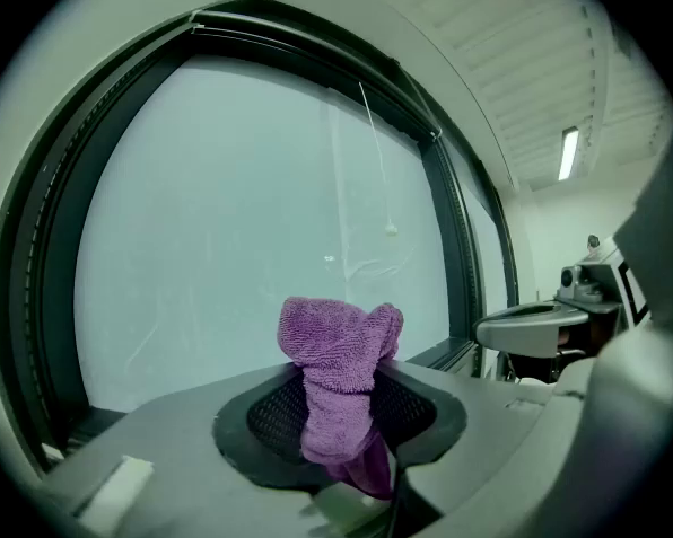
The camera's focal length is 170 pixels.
If I'm looking through this camera, how far away is the spot at pixel (426, 141)?
Options: 79.9 centimeters | 121.0 centimeters | 52.8 centimeters | 183.3 centimeters

52.8 centimeters

What depth would a depth sensor at the camera report for the spot at pixel (416, 249)?
Options: 21.4 centimeters | 76.1 centimeters | 40.4 centimeters

40.4 centimeters

Quick sanity check: the spot at pixel (364, 253) more than 60 centimeters out from the camera?
Options: Yes | No

No

Ranking the spot at pixel (411, 257) and the spot at pixel (288, 117) by distance from the camera, which comes out farther?
Options: the spot at pixel (288, 117) | the spot at pixel (411, 257)

the spot at pixel (411, 257)

Please tell me the depth of the spot at pixel (446, 284) as seen from the camera.
Options: 6.9 centimeters | 25.1 centimeters | 13.2 centimeters | 47.8 centimeters

47.8 centimeters

How far does the camera sit from the spot at pixel (424, 167)?
Options: 24.7 centimeters | 54.4 centimeters

54.4 centimeters

